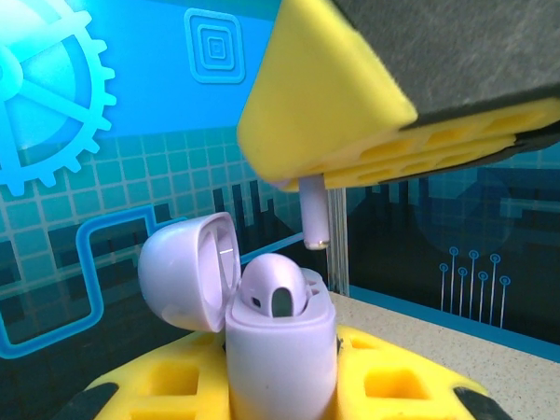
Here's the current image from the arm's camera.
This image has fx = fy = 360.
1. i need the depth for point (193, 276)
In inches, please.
2.8 in
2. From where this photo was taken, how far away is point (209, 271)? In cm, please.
7.8 cm
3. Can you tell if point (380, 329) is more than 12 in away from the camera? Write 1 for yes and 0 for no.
1
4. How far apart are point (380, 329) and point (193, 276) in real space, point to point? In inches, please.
27.4 in
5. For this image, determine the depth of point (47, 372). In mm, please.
480 mm
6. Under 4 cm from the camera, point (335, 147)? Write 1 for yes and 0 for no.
0
